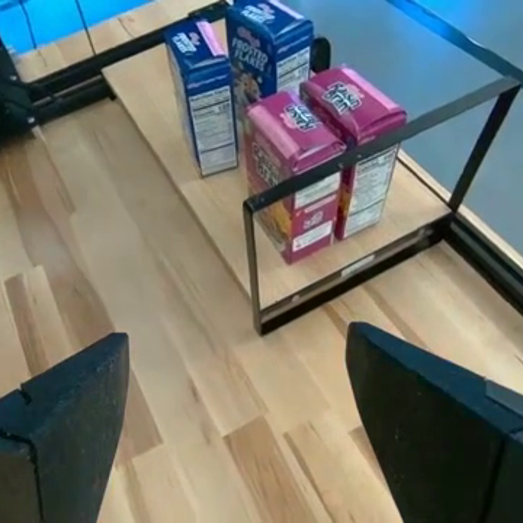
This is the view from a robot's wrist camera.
[request] The pink box at (361, 114) should sit in the middle of the final image. Trimming is not allowed, only adding canvas: which side, left or right? Answer in JSON.
[reply] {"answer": "right"}
[request] Taking max over x of the image's centre point and the pink box at (361, 114), which would be picked, the centre or the object? Answer in JSON.
[reply] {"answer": "the object"}
